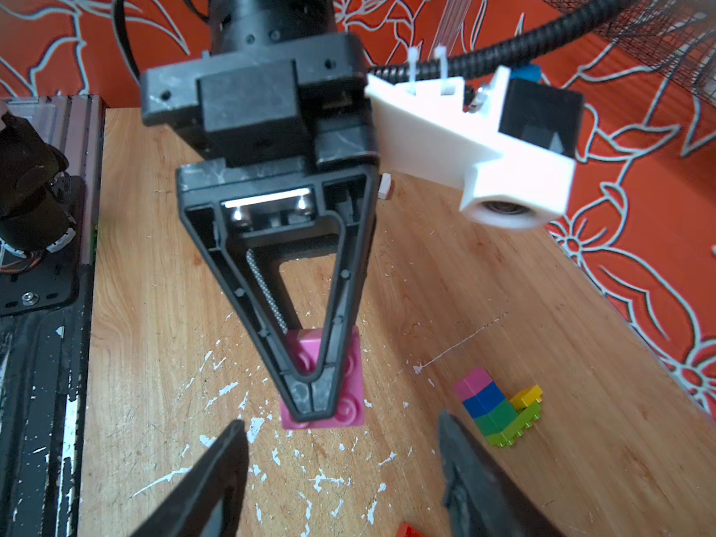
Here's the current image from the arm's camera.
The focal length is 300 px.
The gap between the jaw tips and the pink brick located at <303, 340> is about 43mm.
